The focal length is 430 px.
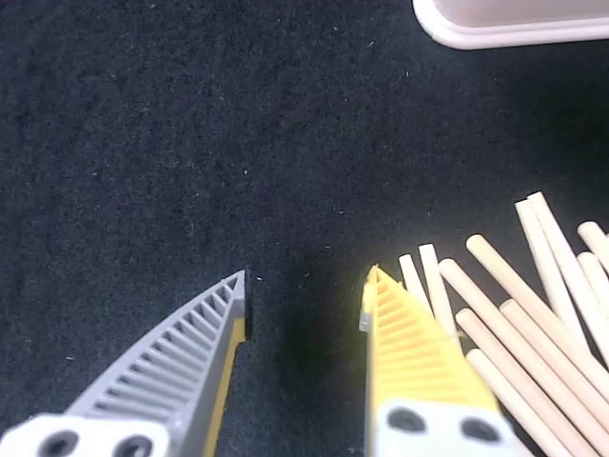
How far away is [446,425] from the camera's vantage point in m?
0.08

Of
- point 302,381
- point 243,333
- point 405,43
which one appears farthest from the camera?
point 405,43

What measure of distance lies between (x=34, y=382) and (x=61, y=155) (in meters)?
0.09

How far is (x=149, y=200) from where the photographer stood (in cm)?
16.3

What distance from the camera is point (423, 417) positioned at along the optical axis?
7.7cm

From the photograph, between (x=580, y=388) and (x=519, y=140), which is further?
(x=519, y=140)

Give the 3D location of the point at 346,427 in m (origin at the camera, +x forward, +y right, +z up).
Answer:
(0.137, 0.017, -0.064)

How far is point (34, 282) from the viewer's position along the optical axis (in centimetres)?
16.1

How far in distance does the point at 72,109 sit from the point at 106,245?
0.06 metres

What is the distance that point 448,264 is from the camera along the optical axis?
0.459ft

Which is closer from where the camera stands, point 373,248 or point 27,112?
point 373,248

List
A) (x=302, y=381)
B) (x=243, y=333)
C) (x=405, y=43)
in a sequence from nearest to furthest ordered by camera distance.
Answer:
(x=243, y=333) → (x=302, y=381) → (x=405, y=43)

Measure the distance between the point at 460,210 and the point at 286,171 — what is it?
0.202 feet

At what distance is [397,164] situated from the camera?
0.504ft

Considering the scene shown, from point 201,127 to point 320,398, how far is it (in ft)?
0.35

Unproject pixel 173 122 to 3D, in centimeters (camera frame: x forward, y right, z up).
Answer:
(16.9, -4.7, 3.9)

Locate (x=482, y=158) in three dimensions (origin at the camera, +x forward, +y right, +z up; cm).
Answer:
(15.0, 6.5, 2.2)

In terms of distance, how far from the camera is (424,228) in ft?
0.48

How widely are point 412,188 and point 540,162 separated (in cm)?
4.3

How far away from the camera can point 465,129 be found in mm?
153

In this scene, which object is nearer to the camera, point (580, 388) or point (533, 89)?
point (580, 388)

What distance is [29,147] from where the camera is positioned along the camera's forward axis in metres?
0.17

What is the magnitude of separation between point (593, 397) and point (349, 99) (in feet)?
0.40
